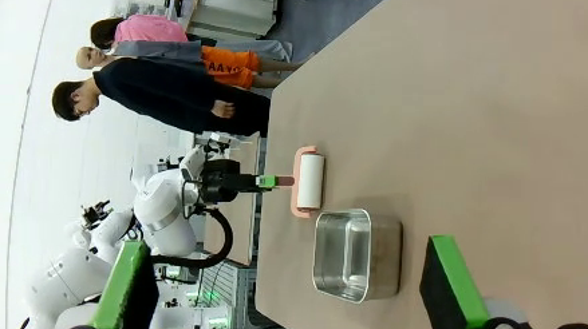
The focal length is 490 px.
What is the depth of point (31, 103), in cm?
411.7
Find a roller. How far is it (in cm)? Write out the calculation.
Pixel: (308, 189)
Edges: (305, 217), (310, 146)
Apparent size = √((310 − 305)² + (217 − 146)²) = 71 px
Actual size ≈ 13.8 cm
Depth = focal length × actual size / apparent size = 490 × 13.8 / 71 = 95.2 cm
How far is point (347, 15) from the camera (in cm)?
293.0
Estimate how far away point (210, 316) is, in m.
2.083
